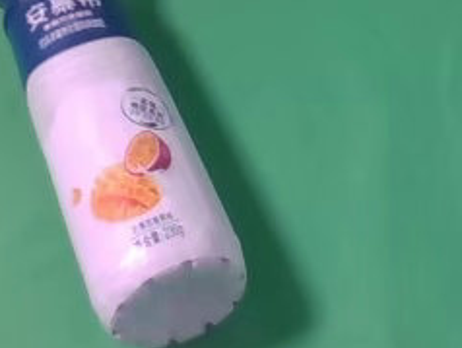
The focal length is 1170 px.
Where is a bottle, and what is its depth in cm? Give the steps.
Position in the image: (154, 240)
Endpoints: (43, 153), (176, 108)
Size in pixels = √((176 − 43)² + (153 − 108)²) = 140 px
Actual size ≈ 4.9 cm
Depth = focal length × actual size ÷ size in pixels = 1170 × 4.9 ÷ 140 = 41.0 cm
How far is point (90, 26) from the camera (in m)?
0.44
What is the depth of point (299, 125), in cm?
45.8
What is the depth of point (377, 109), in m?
0.46
